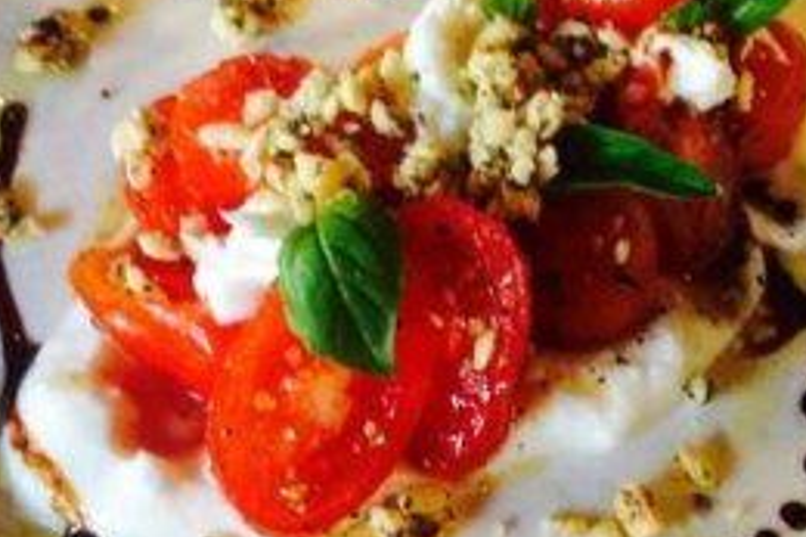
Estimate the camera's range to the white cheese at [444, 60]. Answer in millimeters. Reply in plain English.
Along the camera's viewing axis, the white cheese at [444, 60] is 399mm out.
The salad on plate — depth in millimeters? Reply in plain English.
The salad on plate has a depth from the camera of 389mm.
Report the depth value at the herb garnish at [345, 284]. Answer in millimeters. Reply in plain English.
The distance from the camera to the herb garnish at [345, 284] comes out to 367mm.
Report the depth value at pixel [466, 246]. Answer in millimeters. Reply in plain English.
From where the picture was taken, pixel [466, 246] is about 386mm away.
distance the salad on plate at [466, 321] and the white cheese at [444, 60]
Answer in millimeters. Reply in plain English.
A straight line from the salad on plate at [466, 321] to the white cheese at [444, 60] would be 41mm long.
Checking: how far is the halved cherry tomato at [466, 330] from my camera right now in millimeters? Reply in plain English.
In camera coordinates, the halved cherry tomato at [466, 330] has a depth of 389mm.
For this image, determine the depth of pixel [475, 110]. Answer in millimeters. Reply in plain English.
Pixel [475, 110] sits 392mm from the camera.
